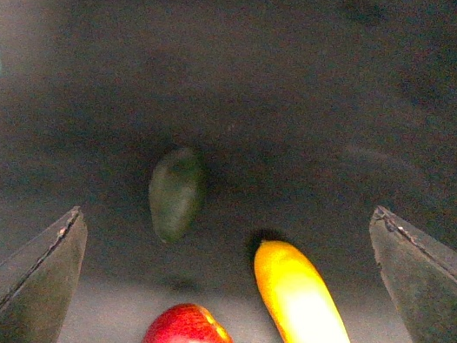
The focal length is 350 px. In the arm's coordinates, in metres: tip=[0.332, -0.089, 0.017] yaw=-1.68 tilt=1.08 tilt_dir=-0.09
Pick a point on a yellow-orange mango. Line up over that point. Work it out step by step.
Yellow-orange mango: pixel (297, 291)
Where the gripper would land: (208, 308)
Offset right in the image ≈ 0.069 m
Offset up in the image ≈ 0.009 m
Image right, in the arm's axes = (cos(yaw), sin(yaw)) = (cos(-1.68), sin(-1.68)) = (-0.109, -0.994)
Image up, in the arm's axes = (-sin(yaw), cos(yaw)) = (0.994, -0.109)
Move = offset right · image right + offset up · image up = 0.069 · (-0.109, -0.994) + 0.009 · (0.994, -0.109) = (0.001, -0.070) m
Goal = tip + move = (0.332, -0.089) + (0.001, -0.070) = (0.333, -0.159) m
Length of the move = √(0.001² + (-0.070)²) = 0.070 m
Lined up to begin with (within 0.02 m)? 0.070 ≥ 0.02, so no
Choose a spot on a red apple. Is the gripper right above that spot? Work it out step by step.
Red apple: pixel (186, 324)
Where the gripper would land: (208, 308)
Offset right in the image ≈ -0.019 m
Offset up in the image ≈ -0.015 m
Image right, in the arm's axes = (cos(yaw), sin(yaw)) = (cos(-1.68), sin(-1.68)) = (-0.109, -0.994)
Image up, in the arm's axes = (-sin(yaw), cos(yaw)) = (0.994, -0.109)
Move = offset right · image right + offset up · image up = -0.019 · (-0.109, -0.994) + (-0.015) · (0.994, -0.109) = (-0.013, 0.021) m
Goal = tip + move = (0.332, -0.089) + (-0.013, 0.021) = (0.319, -0.068) m
Length of the move = √((-0.013)² + 0.021²) = 0.025 m
Lined up (within 0.02 m)? 0.025 ≥ 0.02, so no
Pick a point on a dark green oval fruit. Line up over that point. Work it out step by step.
Dark green oval fruit: pixel (175, 191)
Where the gripper would land: (208, 308)
Offset right in the image ≈ -0.032 m
Offset up in the image ≈ 0.096 m
Image right, in the arm's axes = (cos(yaw), sin(yaw)) = (cos(-1.68), sin(-1.68)) = (-0.109, -0.994)
Image up, in the arm's axes = (-sin(yaw), cos(yaw)) = (0.994, -0.109)
Move = offset right · image right + offset up · image up = -0.032 · (-0.109, -0.994) + 0.096 · (0.994, -0.109) = (0.099, 0.021) m
Goal = tip + move = (0.332, -0.089) + (0.099, 0.021) = (0.431, -0.068) m
Length of the move = √(0.099² + 0.021²) = 0.101 m
Lined up to begin with (within 0.02 m)? 0.101 ≥ 0.02, so no
